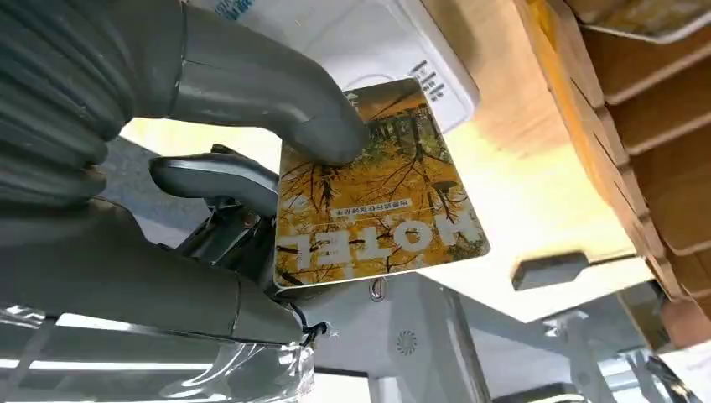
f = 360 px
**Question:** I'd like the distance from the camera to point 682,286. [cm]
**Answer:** 15.3 cm.

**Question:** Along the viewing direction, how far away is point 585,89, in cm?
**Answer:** 11.7 cm.

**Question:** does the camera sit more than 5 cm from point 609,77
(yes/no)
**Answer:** Yes.

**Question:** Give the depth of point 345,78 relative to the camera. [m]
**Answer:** 0.162 m.

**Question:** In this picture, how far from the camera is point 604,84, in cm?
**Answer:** 11.7 cm.

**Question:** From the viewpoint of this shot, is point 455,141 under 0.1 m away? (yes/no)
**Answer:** No.

